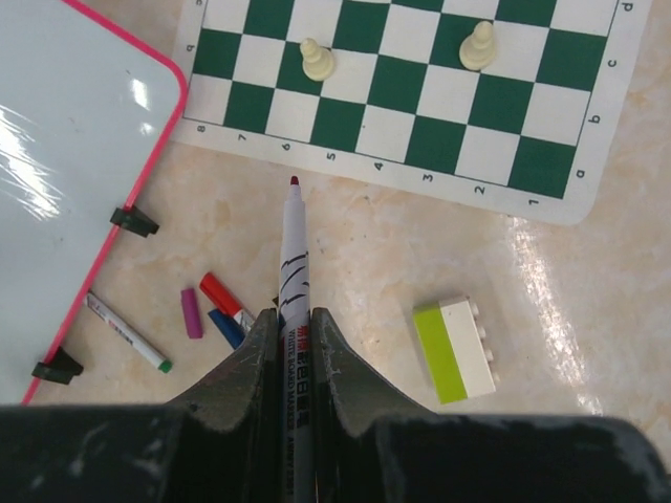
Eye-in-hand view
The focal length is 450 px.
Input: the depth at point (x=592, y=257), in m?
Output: Roughly 0.319 m.
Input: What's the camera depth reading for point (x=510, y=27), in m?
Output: It's about 0.322 m away.
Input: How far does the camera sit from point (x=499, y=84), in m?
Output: Somewhere near 0.324 m.
